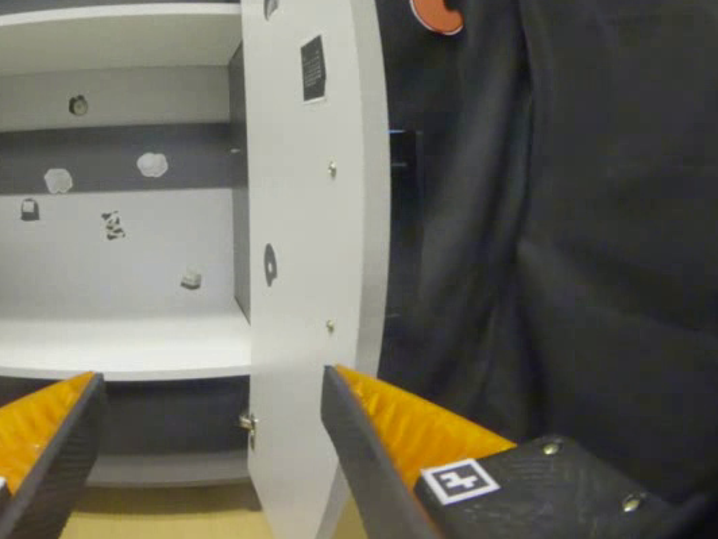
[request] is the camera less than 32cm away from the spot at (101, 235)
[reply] No.
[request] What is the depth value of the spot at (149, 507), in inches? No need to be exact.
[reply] 26in.
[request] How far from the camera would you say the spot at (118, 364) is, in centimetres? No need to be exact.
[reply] 47cm.
